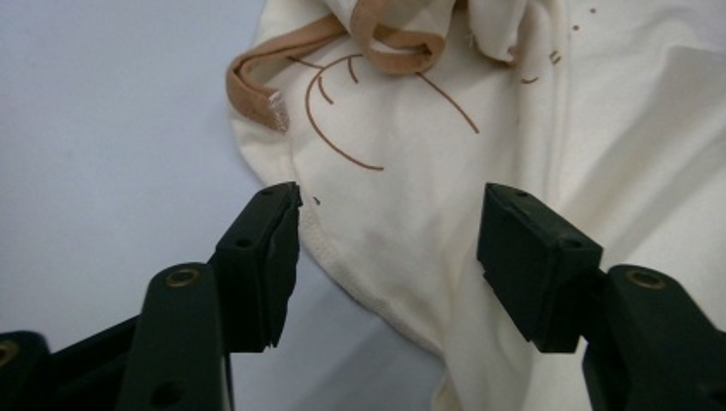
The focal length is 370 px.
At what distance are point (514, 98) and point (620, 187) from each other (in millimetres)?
43

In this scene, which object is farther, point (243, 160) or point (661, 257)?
point (243, 160)

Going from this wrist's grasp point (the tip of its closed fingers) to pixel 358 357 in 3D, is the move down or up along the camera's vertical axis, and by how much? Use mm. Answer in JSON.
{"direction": "down", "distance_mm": 40}

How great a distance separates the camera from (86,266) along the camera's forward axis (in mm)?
130

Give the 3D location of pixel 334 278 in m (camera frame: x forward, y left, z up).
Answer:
(0.106, 0.008, -0.021)

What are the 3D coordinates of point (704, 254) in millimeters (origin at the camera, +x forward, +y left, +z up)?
(98, -91, -13)

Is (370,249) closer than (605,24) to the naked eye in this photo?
Yes

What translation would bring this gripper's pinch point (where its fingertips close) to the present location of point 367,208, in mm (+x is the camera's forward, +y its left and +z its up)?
(-7, 9, 6)

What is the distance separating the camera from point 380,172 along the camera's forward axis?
11.2 cm

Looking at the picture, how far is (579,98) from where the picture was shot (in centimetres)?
12.3

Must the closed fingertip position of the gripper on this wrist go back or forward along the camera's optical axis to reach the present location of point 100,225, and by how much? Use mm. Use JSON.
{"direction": "forward", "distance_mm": 24}

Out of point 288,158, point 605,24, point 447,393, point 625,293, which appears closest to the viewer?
point 625,293

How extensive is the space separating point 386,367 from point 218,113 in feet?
0.39

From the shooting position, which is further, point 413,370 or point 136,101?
point 136,101

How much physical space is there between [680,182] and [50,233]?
21.0 cm

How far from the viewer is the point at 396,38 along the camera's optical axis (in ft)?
0.42

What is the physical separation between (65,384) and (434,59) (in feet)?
0.43

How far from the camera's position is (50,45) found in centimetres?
17.7

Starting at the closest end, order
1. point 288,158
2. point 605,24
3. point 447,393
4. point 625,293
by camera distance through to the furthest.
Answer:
1. point 625,293
2. point 447,393
3. point 288,158
4. point 605,24

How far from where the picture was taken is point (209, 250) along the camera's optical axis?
0.428 feet

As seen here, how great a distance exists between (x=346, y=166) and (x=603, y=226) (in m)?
0.07

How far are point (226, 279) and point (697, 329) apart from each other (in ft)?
0.26

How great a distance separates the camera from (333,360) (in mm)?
114

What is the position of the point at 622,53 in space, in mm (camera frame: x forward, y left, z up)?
(133, -95, 55)

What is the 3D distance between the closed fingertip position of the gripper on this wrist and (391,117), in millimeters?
37

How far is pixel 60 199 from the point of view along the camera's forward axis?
0.14 m

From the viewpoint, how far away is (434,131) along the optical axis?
0.12 m
